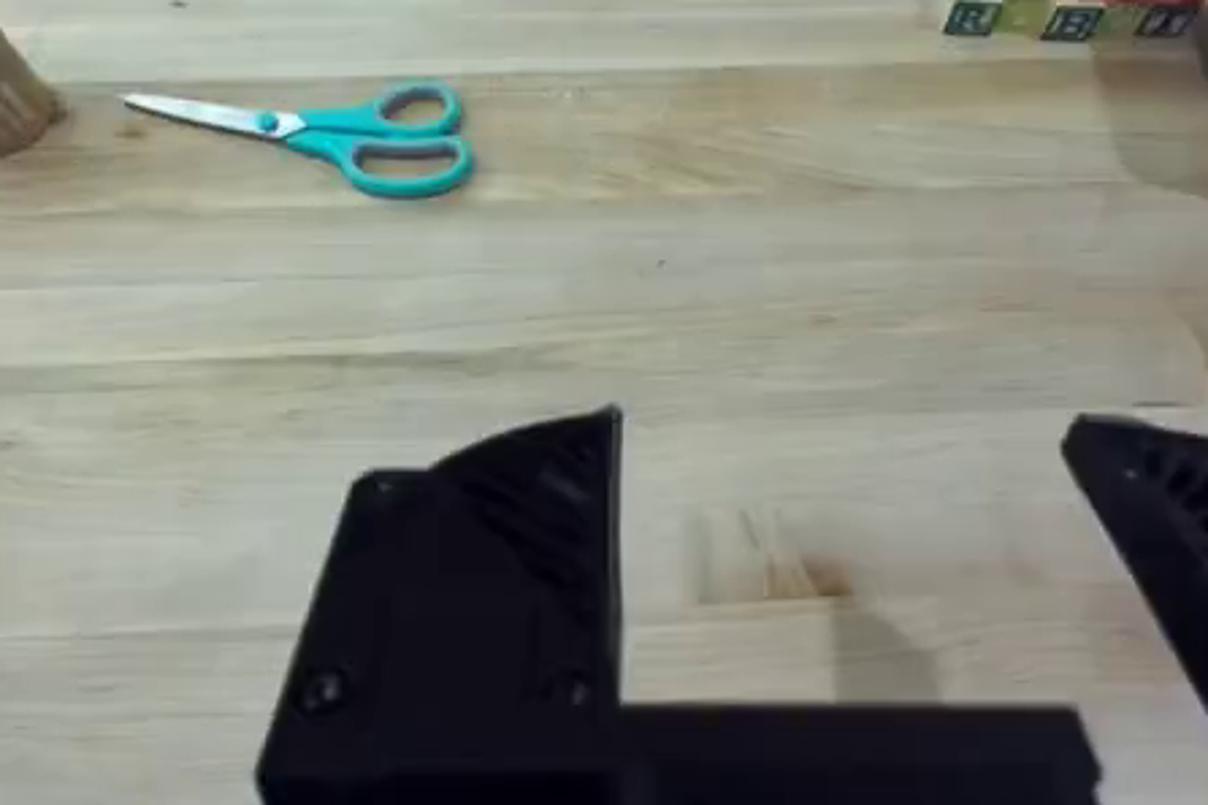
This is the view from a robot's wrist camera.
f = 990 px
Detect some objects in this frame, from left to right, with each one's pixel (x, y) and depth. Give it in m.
1. teal scissors: [345, 139]; 0.560 m
2. wooden letter block: [1068, 20]; 0.602 m
3. wooden letter block: [1119, 20]; 0.603 m
4. wooden letter block: [1160, 20]; 0.604 m

